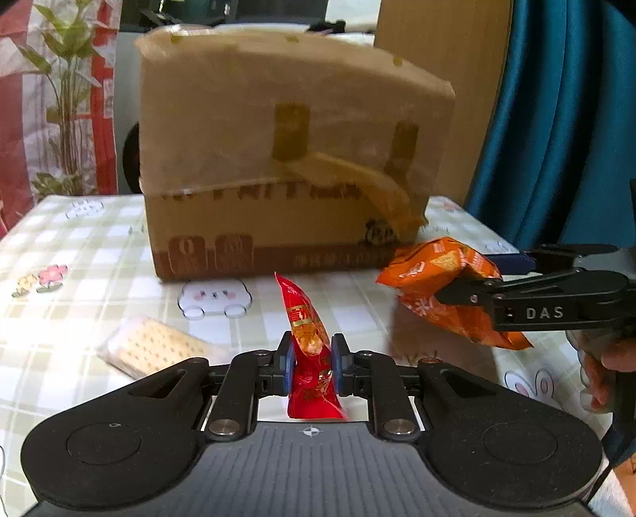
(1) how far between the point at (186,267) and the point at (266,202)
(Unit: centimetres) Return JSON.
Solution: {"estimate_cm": 10.2}
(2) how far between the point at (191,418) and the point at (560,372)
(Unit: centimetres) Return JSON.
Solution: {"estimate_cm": 35.8}
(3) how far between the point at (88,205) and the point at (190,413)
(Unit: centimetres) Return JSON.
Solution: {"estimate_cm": 51.1}
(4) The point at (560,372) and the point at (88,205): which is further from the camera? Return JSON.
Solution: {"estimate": "point at (88,205)"}
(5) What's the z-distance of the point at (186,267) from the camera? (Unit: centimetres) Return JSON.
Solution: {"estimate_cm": 27.5}
